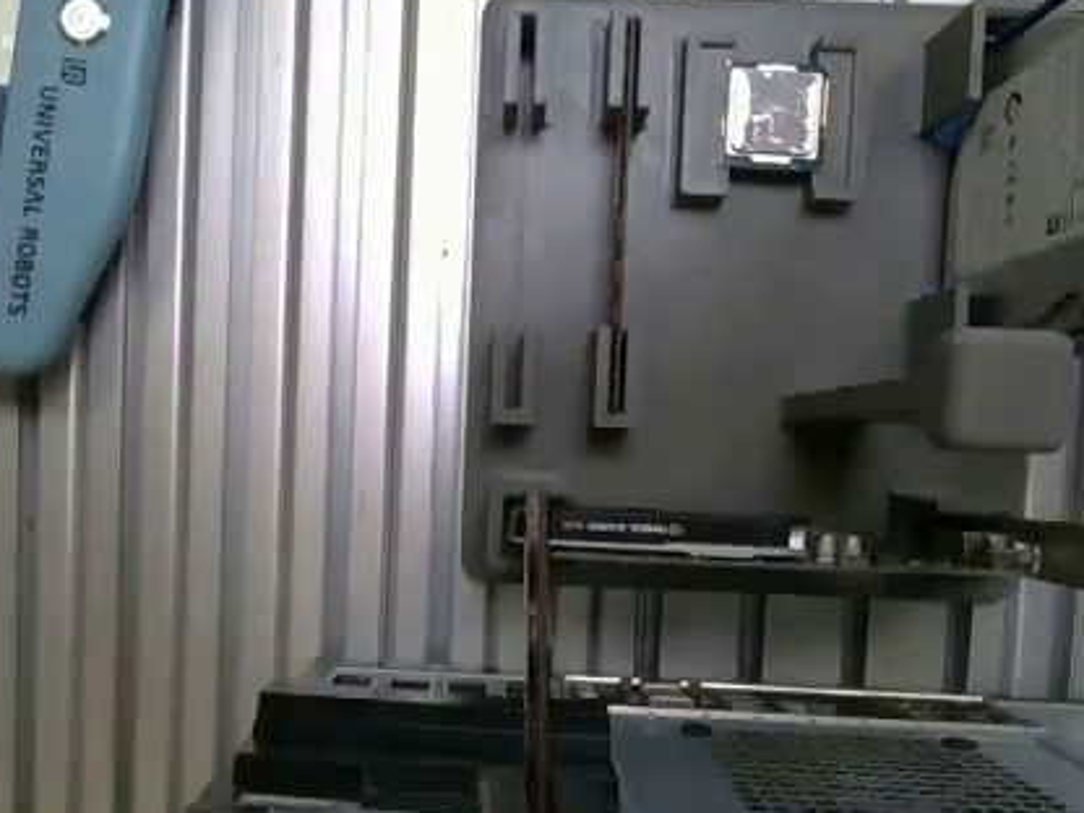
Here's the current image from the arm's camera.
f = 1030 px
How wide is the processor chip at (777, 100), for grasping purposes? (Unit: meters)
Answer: 0.033 m
